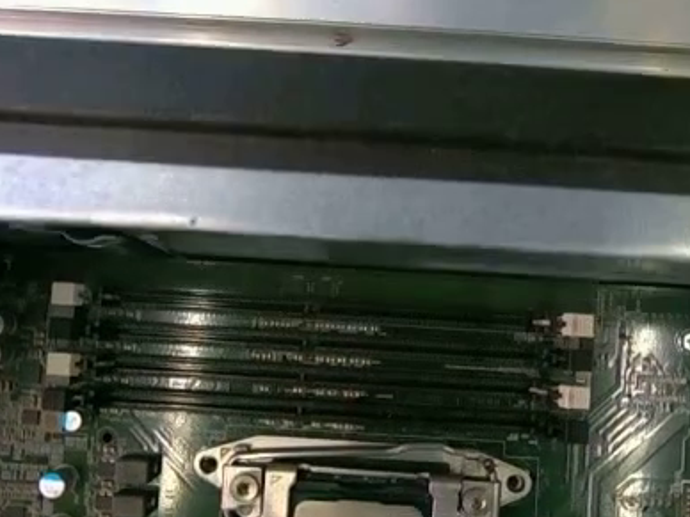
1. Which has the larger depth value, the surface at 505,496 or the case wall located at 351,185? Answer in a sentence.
The surface at 505,496 is more distant.
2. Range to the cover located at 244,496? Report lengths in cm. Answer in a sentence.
It's about 20.8 centimeters away.
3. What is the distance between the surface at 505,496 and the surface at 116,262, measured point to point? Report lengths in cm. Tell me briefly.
~13.9 centimeters
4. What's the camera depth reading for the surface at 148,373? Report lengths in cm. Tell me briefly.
21.7 centimeters.
